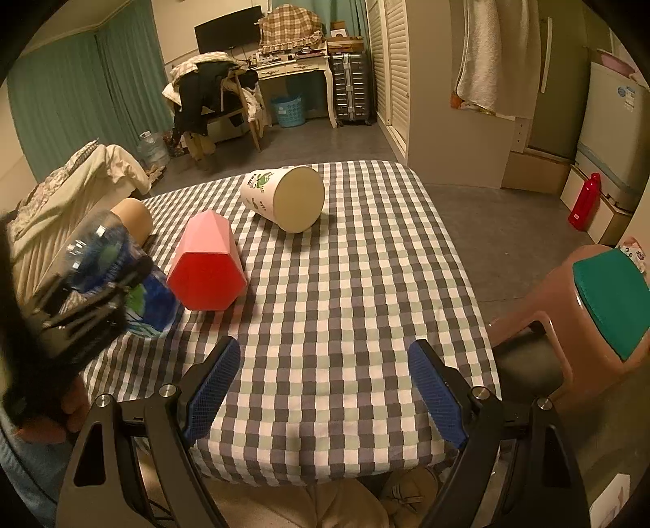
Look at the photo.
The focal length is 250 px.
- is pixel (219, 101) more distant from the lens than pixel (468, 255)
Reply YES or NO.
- YES
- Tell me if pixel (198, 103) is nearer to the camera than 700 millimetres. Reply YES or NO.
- NO
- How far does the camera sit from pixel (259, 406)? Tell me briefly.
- Looking through the camera, pixel (259, 406) is about 154 millimetres away.
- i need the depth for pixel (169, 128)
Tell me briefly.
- Seen from the camera, pixel (169, 128) lies at a depth of 2376 millimetres.
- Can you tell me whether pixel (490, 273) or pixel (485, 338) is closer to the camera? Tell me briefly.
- Of pixel (485, 338) and pixel (490, 273), the one nearer the lens is pixel (485, 338).
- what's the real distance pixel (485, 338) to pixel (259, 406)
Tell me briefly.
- The actual distance between pixel (485, 338) and pixel (259, 406) is close to 179 millimetres.
